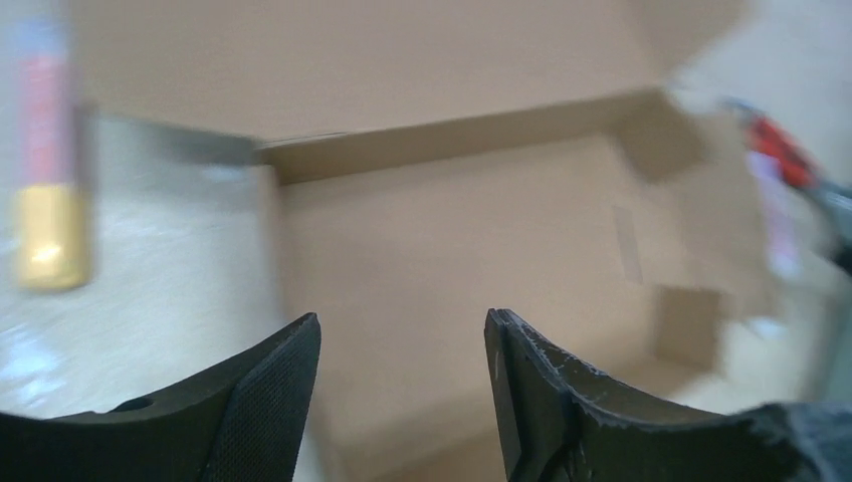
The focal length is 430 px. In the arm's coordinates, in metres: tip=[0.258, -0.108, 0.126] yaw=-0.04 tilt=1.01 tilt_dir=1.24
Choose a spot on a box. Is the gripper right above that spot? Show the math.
Box: at (492, 175)
Spot straight below the gripper: (335, 303)
Gap right in the picture ≈ 0.105 m
Gap up in the picture ≈ 0.088 m
Picture right, in the arm's axes = (cos(yaw), sin(yaw)) = (cos(-0.04), sin(-0.04)) = (0.999, -0.040)
Picture up, in the arm's axes = (-sin(yaw), cos(yaw)) = (0.040, 0.999)
Move = gap right · picture right + gap up · picture up = 0.105 · (0.999, -0.040) + 0.088 · (0.040, 0.999) = (0.108, 0.084) m
Target = tip + move = (0.258, -0.108) + (0.108, 0.084) = (0.366, -0.024) m
Distance to move = √(0.108² + 0.084²) = 0.137 m
Lined up (within 0.02 m)? 0.137 ≥ 0.02, so no
